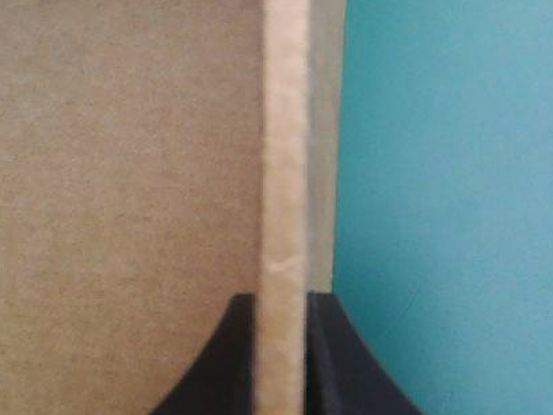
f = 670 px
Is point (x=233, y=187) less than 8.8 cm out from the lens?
No
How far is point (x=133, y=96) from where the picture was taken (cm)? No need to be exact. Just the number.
19
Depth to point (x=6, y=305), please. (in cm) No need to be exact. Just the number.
20
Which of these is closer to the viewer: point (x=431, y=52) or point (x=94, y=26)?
point (x=94, y=26)
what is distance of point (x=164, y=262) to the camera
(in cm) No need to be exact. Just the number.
19
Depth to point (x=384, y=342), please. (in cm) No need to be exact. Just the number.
36
